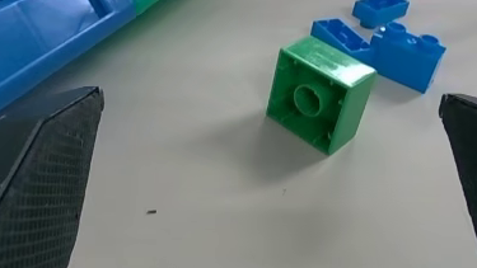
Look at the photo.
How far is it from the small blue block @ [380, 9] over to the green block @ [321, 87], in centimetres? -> 11.0
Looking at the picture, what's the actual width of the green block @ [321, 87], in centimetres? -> 3.3
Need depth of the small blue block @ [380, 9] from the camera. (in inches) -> 10.3
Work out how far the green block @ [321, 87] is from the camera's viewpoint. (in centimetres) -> 17.1
